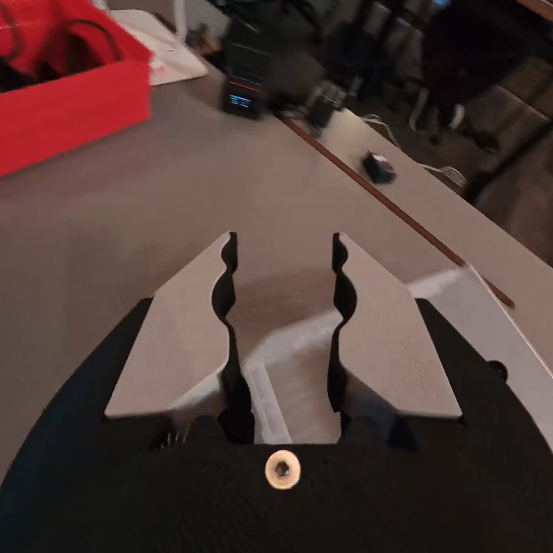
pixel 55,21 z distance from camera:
44.8 centimeters
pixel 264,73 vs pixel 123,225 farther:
Pixel 264,73
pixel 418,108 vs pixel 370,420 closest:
Pixel 370,420
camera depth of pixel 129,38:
39.5 centimeters
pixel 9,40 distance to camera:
42.6 centimeters
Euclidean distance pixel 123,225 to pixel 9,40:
33.8 centimeters
